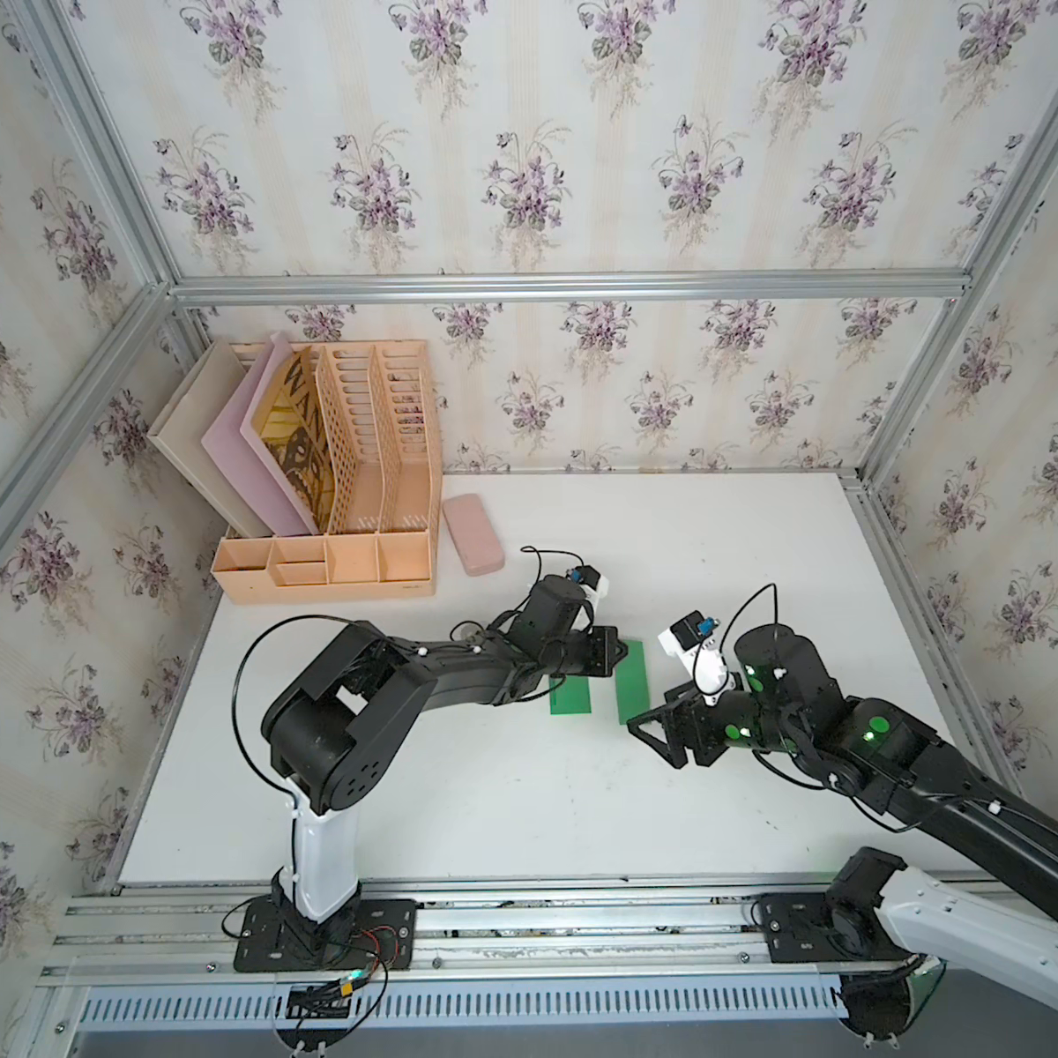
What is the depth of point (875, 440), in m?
1.216
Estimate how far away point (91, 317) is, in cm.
82.6
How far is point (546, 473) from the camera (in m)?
1.251
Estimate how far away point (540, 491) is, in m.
1.218
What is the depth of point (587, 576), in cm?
88.0
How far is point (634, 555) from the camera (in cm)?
110.1
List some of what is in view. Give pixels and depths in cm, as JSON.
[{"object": "pink folder board", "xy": [234, 431], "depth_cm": 86.9}, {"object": "yellow black patterned book", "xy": [291, 422], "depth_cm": 100.0}]
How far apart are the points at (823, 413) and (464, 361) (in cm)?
66.2
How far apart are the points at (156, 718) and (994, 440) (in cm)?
132.1
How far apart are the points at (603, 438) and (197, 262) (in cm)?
71.6
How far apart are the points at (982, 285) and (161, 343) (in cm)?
123.4
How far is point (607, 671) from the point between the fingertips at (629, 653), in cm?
11.2
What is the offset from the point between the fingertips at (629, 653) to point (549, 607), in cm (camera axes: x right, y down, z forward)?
-11.6, -8.7, -17.8
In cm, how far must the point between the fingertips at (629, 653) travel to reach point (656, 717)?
25.8
